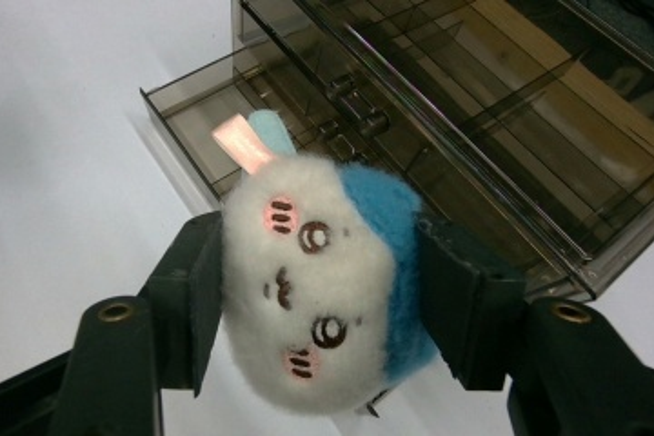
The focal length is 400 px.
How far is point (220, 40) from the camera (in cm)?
31.3
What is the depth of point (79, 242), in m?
0.233
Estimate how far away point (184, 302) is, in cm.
6.6
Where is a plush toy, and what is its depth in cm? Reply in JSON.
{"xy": [329, 340], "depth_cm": 7.4}
